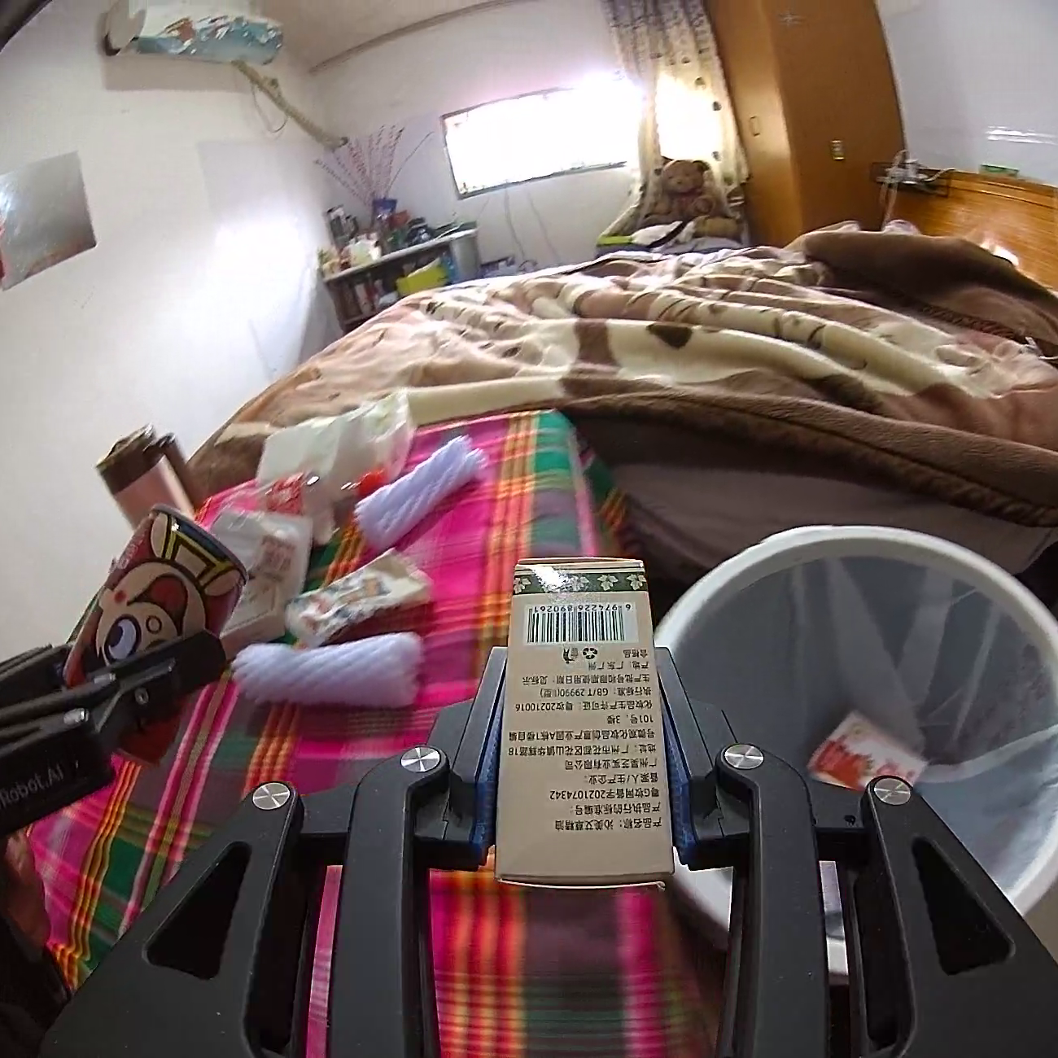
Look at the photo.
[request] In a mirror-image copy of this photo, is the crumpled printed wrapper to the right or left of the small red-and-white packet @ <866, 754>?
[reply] right
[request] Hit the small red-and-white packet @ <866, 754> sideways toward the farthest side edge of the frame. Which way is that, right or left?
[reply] left
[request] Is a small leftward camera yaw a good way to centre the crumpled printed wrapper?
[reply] yes
